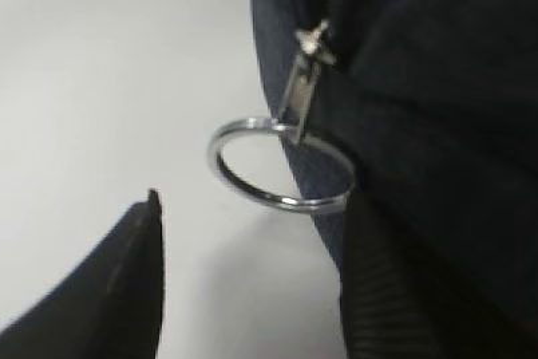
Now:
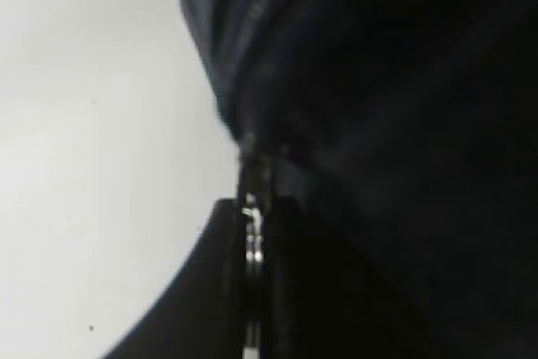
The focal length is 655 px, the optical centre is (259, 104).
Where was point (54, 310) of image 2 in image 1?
hidden
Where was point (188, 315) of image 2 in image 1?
on the gripper
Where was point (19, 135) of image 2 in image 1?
[68, 123]
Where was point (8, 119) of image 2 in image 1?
[59, 109]
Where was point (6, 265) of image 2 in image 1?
[51, 233]
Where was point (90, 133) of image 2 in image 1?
[130, 124]
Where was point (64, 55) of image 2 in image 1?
[111, 57]
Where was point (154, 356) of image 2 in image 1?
on the gripper
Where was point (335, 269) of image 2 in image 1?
on the gripper
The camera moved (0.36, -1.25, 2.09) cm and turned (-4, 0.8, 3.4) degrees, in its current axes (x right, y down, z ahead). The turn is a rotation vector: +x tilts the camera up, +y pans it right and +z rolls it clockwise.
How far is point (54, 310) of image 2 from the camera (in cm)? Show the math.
Match in image 1: hidden, so can't triangulate
Depth ≈ 15.1 cm
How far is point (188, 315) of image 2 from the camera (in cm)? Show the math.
Match in image 1: it moves with the camera, so can't triangulate
Depth ≈ 8.2 cm
